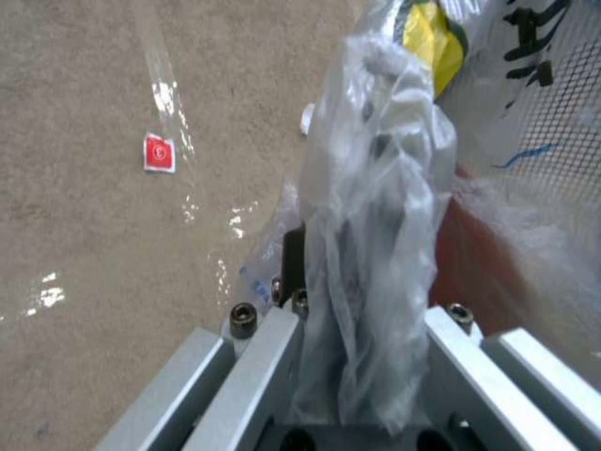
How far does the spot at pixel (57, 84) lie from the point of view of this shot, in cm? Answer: Approx. 47.6 centimetres
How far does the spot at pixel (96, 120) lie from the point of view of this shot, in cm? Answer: Approx. 48.2 centimetres
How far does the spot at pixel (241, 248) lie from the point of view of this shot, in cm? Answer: Approx. 50.8 centimetres
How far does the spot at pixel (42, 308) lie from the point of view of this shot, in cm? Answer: Approx. 38.5 centimetres
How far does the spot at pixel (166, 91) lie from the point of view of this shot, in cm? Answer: Approx. 54.5 centimetres
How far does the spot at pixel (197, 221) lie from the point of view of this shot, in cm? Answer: Approx. 49.4 centimetres
